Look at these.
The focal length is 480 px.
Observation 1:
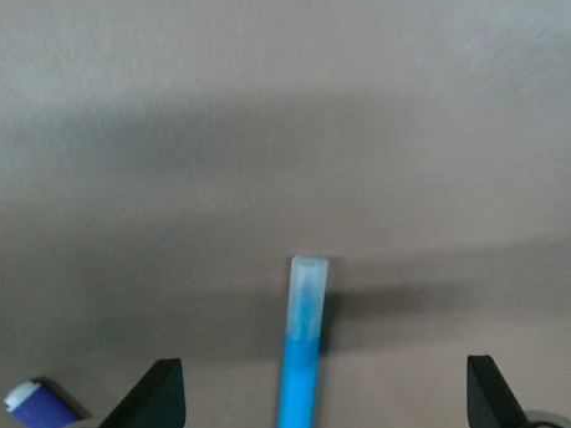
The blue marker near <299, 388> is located 62 mm from the end effector's fingertips.
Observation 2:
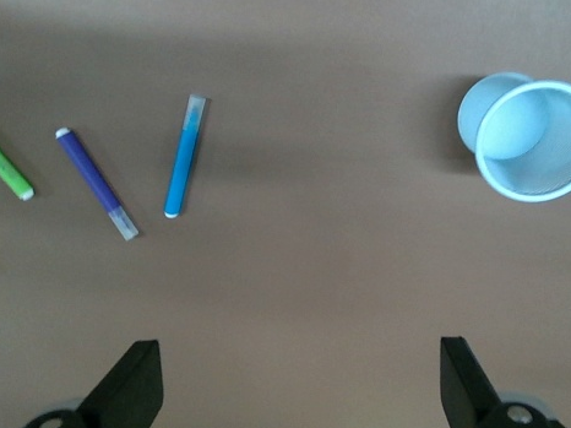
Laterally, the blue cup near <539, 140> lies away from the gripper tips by 198 mm right.
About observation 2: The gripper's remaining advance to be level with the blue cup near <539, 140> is 265 mm.
